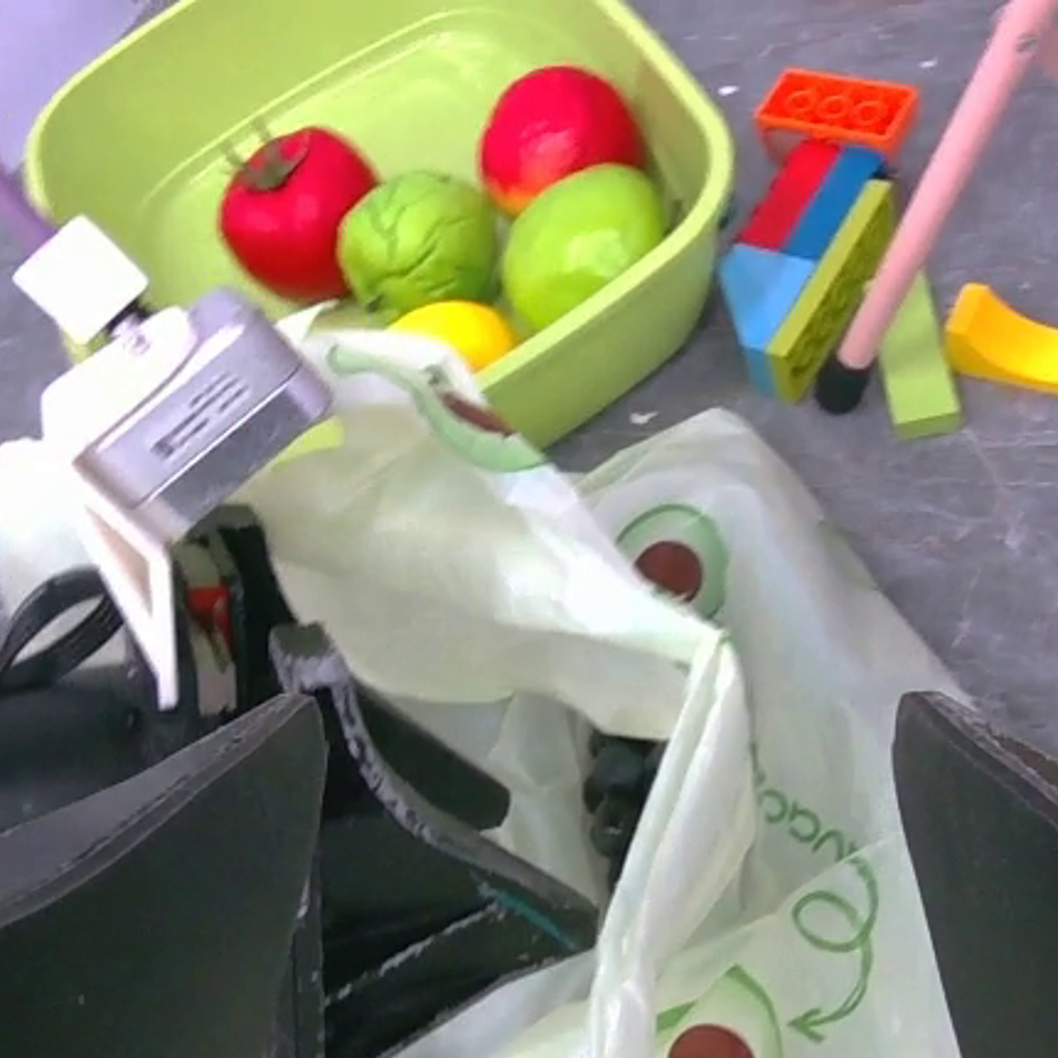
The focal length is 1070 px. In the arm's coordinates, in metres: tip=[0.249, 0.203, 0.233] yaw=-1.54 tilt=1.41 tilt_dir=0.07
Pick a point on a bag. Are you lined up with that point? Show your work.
Bag: pixel (648, 601)
Spot straight below the gripper: (733, 888)
Offset right in the picture ~ -0.011 m
Offset up in the picture ~ 0.058 m
Picture right, in the arm's axes = (cos(yaw), sin(yaw)) = (cos(-1.54), sin(-1.54)) = (0.031, -1.000)
Picture up, in the arm's axes = (-sin(yaw), cos(yaw)) = (1.000, 0.031)
Move = offset right * picture right + offset up * picture up = -0.011 * (0.031, -1.000) + 0.058 * (1.000, 0.031) = (0.058, 0.013) m
New position = tip + move = (0.249, 0.203) + (0.058, 0.013) = (0.307, 0.216) m
Distance to move = sqrt(0.058**2 + 0.013**2) = 0.059 m
Lined up (within 0.02 m)? 0.059 >= 0.02, so no
